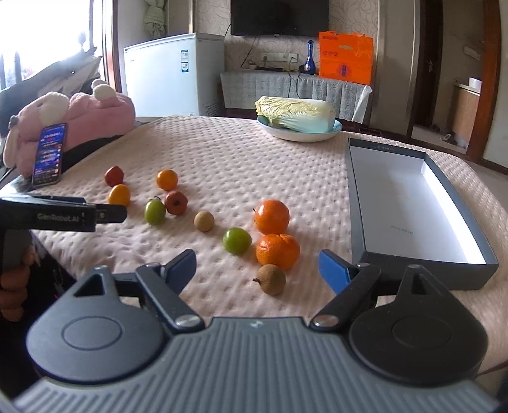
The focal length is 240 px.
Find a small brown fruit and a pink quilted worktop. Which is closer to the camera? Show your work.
Small brown fruit: at (270, 279), depth ~ 18.3 cm
Pink quilted worktop: at (241, 159), depth ~ 42.3 cm
Comparison: 18.3 < 42.3
Closer: small brown fruit
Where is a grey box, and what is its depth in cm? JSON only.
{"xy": [418, 212], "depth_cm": 28.5}
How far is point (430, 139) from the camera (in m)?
2.163
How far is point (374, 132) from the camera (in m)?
1.897
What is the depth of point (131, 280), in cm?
7.7
